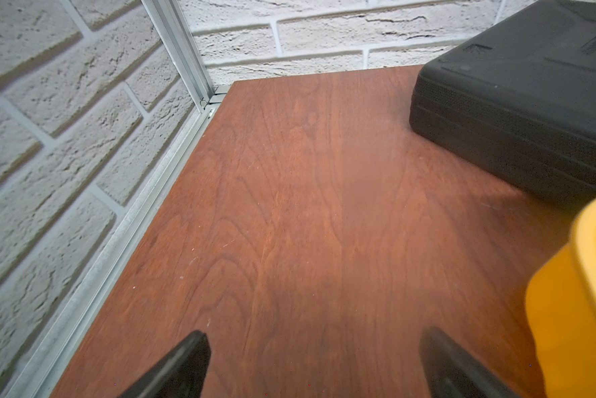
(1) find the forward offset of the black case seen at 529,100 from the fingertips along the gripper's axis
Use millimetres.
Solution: 118
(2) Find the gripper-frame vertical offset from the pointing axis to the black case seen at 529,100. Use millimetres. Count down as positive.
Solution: -79
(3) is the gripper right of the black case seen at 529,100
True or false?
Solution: False
